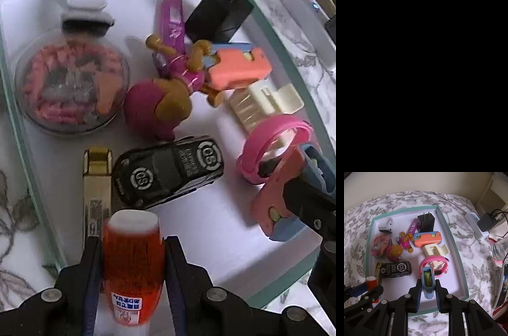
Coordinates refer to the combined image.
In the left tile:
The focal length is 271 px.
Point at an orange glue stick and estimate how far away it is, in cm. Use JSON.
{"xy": [132, 261], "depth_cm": 10.7}
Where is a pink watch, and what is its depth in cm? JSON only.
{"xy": [271, 146], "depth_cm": 17.4}
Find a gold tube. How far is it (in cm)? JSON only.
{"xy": [96, 190], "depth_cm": 14.5}
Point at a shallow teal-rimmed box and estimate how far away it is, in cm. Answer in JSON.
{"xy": [17, 120], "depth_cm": 14.5}
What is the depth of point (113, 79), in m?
0.150
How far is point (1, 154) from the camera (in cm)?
16.0
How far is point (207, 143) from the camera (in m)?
0.155
